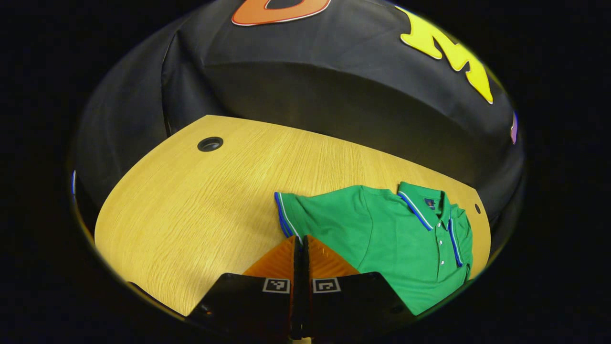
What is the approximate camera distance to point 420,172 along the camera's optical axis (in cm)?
30.9

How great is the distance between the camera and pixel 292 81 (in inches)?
10.08

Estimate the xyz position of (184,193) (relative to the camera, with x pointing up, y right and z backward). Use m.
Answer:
(-0.028, -0.161, -0.158)

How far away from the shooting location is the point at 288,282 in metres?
0.062

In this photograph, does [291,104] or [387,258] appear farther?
[291,104]

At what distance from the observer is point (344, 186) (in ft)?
0.760

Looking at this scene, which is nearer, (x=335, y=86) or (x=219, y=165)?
(x=219, y=165)

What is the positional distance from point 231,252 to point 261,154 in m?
0.181

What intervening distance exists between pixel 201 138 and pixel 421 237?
0.449 m

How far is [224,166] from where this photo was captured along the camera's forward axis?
212 millimetres

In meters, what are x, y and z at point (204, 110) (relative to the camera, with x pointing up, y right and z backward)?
(0.222, -0.299, -0.345)

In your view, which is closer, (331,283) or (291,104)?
(331,283)

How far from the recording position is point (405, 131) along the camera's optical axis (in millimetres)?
277

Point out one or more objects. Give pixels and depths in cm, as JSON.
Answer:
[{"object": "wooden table", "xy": [191, 215], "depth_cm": 14.0}]

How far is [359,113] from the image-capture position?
28.0 cm

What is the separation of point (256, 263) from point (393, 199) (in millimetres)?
226

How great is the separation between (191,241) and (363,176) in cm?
27.8

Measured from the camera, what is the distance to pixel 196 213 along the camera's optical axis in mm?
143
